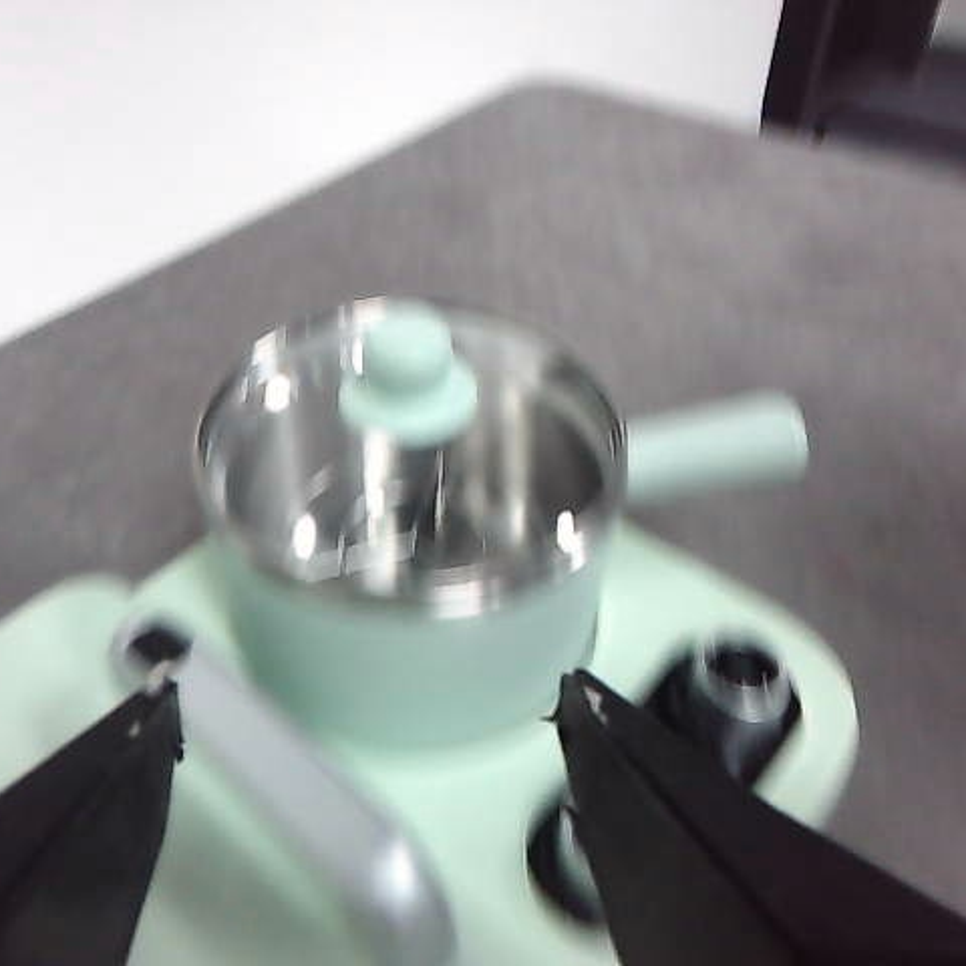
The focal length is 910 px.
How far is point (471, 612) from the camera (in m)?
0.286
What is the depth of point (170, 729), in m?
0.118
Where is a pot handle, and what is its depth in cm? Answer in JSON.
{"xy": [741, 441], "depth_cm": 36.5}
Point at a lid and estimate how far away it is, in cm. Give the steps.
Pixel: (391, 421)
Opposite edges: (206, 413), (619, 492)
Span in the image = √((619 - 206)² + (492 - 413)²) = 420 px
Actual span ≈ 15.4 cm
Depth = focal length × actual span / span in the image = 910 × 15.4 / 420 = 33.4 cm
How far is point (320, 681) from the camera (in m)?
0.320
